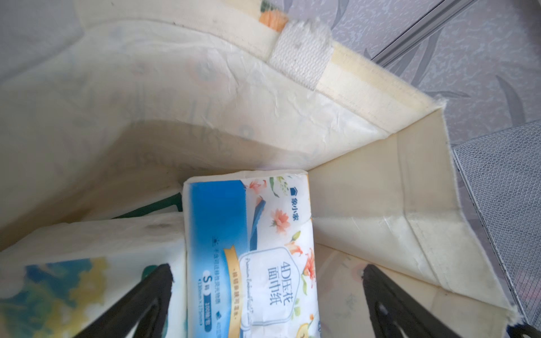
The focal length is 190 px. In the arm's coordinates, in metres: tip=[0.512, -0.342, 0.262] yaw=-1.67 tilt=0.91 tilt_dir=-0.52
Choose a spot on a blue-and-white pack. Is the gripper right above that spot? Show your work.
Blue-and-white pack: at (252, 291)
Where the gripper would land: (246, 267)
Gap right in the image ≈ 0.005 m
Gap up in the image ≈ -0.015 m
Image right, in the arm's axes = (cos(yaw), sin(yaw)) = (cos(-1.67), sin(-1.67)) = (-0.099, -0.995)
Image up, in the arm's axes = (-sin(yaw), cos(yaw)) = (0.995, -0.099)
Move = gap right × image right + gap up × image up = 0.005 × (-0.099, -0.995) + (-0.015) × (0.995, -0.099) = (-0.015, -0.003) m
Goal = tip + move = (0.512, -0.342) + (-0.015, -0.003) = (0.497, -0.345) m
Distance to move = √((-0.015)² + (-0.003)²) = 0.015 m
Lined up (within 0.02 m)? 0.015 < 0.02, so yes
